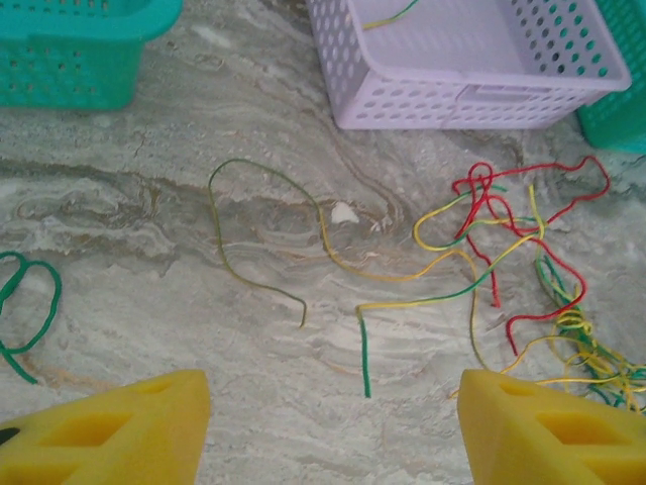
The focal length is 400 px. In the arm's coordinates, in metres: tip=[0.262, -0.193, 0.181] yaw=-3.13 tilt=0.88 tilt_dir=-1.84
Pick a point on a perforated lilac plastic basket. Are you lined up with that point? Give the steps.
Perforated lilac plastic basket: pixel (476, 45)
Spot straight below the gripper: (245, 399)
Error right in the image ≈ 0.208 m
Error up in the image ≈ 0.342 m
Image right, in the arm's axes = (cos(yaw), sin(yaw)) = (cos(-3.13), sin(-3.13)) = (-1.000, -0.012)
Image up, in the arm's axes = (-sin(yaw), cos(yaw)) = (0.012, -1.000)
Move = error right * image right + error up * image up = 0.208 * (-1.000, -0.012) + 0.342 * (0.012, -1.000) = (-0.204, -0.344) m
Target = tip + move = (0.262, -0.193) + (-0.204, -0.344) = (0.058, -0.537) m
Distance to move = sqrt((-0.204)^2 + (-0.344)^2) = 0.400 m
Lined up (within 0.02 m)? 0.400 >= 0.02, so no
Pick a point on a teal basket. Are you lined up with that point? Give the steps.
Teal basket: pixel (50, 65)
Spot straight below the gripper: (245, 399)
Error right in the image ≈ -0.122 m
Error up in the image ≈ 0.159 m
Image right, in the arm's axes = (cos(yaw), sin(yaw)) = (cos(-3.13), sin(-3.13)) = (-1.000, -0.012)
Image up, in the arm's axes = (-sin(yaw), cos(yaw)) = (0.012, -1.000)
Move = error right * image right + error up * image up = -0.122 * (-1.000, -0.012) + 0.159 * (0.012, -1.000) = (0.124, -0.158) m
Target = tip + move = (0.262, -0.193) + (0.124, -0.158) = (0.386, -0.351) m
Distance to move = sqrt(0.124^2 + (-0.158)^2) = 0.201 m
Lined up (within 0.02 m)? 0.201 >= 0.02, so no
